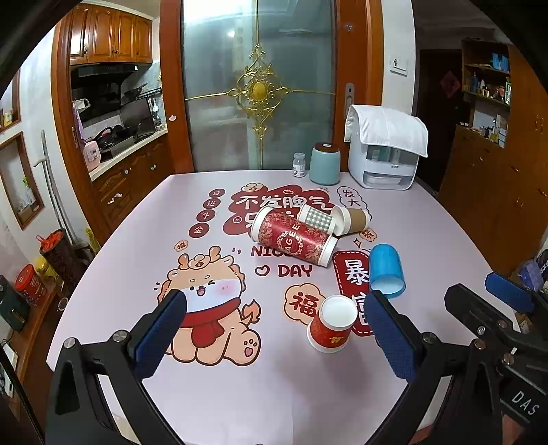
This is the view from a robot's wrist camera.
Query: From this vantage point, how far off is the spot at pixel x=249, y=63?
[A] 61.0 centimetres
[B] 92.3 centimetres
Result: A
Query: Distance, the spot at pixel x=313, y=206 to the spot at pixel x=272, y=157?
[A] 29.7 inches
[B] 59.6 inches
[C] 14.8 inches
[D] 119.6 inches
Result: C
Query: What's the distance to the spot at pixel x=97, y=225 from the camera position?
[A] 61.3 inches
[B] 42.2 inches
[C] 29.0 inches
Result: B
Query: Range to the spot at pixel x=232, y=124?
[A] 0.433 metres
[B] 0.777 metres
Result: B
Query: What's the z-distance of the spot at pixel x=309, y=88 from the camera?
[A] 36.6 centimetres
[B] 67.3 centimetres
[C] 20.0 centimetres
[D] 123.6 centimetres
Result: B
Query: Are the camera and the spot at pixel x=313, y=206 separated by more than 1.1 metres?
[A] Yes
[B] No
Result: B
